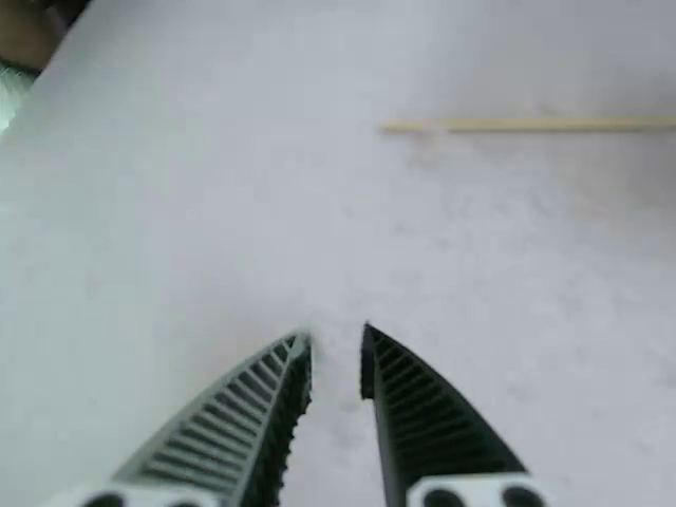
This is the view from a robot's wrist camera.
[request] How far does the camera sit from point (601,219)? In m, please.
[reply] 0.206m
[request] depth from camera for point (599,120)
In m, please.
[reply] 0.207m
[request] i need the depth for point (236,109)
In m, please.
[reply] 0.295m
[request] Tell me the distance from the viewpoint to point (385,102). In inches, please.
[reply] 9.9in
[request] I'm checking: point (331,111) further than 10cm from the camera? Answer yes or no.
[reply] yes
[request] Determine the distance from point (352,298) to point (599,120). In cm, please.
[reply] 14.2cm
